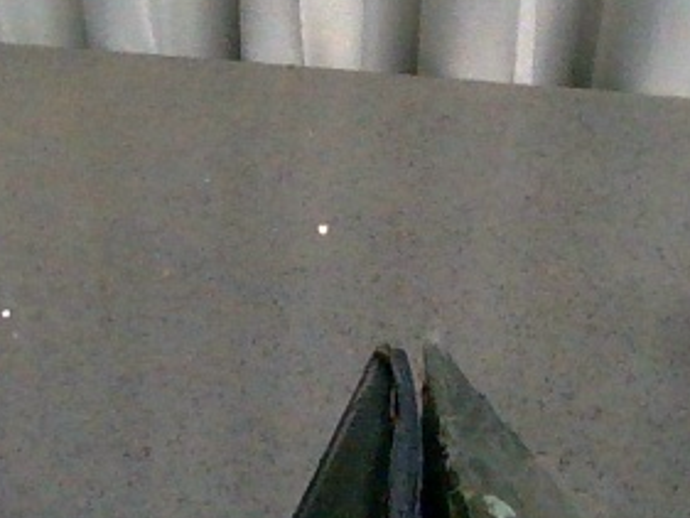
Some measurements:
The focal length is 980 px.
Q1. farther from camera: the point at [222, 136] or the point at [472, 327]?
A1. the point at [222, 136]

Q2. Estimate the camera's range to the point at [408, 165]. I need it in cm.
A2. 61.0 centimeters

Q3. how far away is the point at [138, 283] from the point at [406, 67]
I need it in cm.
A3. 31.6 centimeters

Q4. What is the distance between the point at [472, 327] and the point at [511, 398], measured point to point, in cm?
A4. 5.1 centimeters

